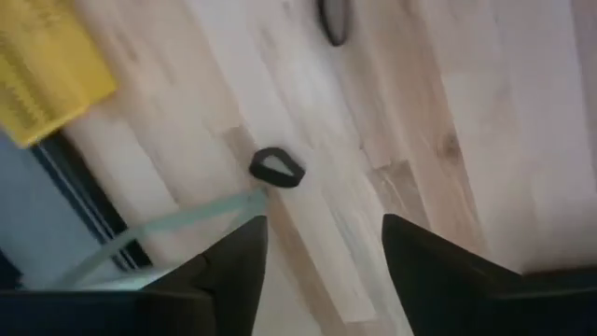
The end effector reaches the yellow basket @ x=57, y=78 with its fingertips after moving 27.9 cm left, 3.8 cm up and 24.7 cm forward.
